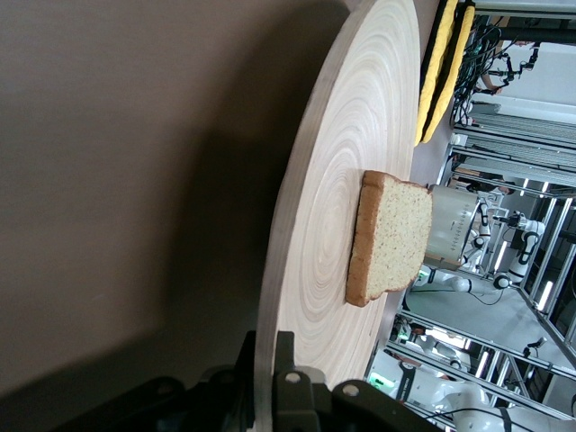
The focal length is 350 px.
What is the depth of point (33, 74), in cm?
7.4
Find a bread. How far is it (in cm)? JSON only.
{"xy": [394, 207], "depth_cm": 29.8}
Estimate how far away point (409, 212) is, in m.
0.325
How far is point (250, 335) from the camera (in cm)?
15.5
